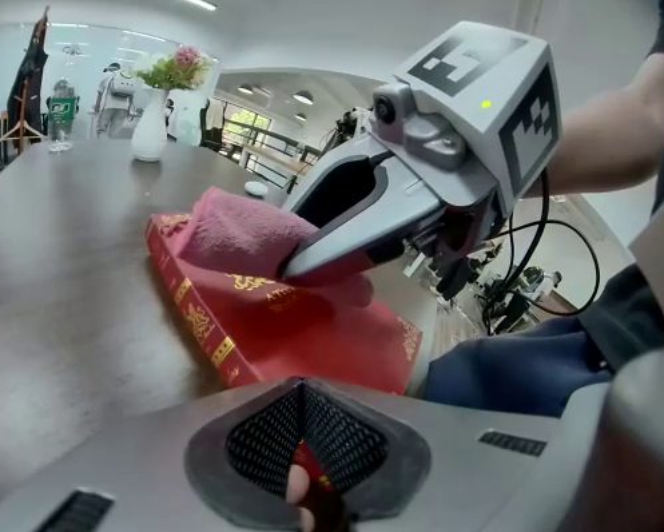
| measured depth of the spot at [266, 296] (millimetres) | 156 |
| line length the spot at [482, 209] to the spot at [340, 221] (millimetres) | 94 |
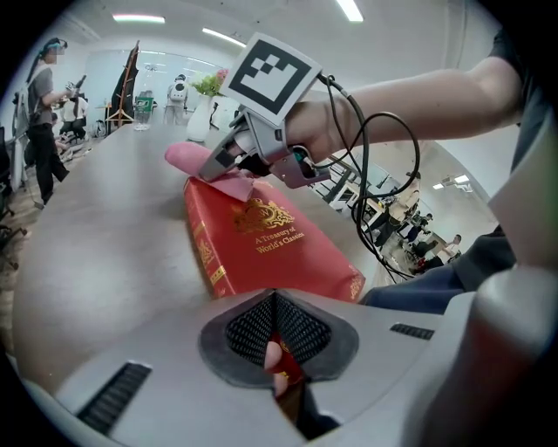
| measured depth of the spot at [226, 277] (millimetres) | 103 |
| line length the spot at [289, 139] to the spot at [204, 270] (millimetres) | 172 |
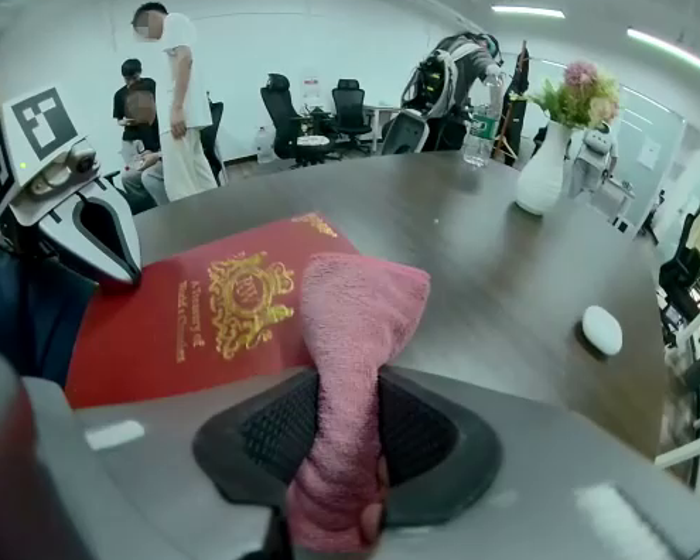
| measured depth of the spot at [308, 136] (millimetres) | 1877 |
| line length the spot at [317, 111] to the spot at [432, 219] (millimetres) | 2471 |
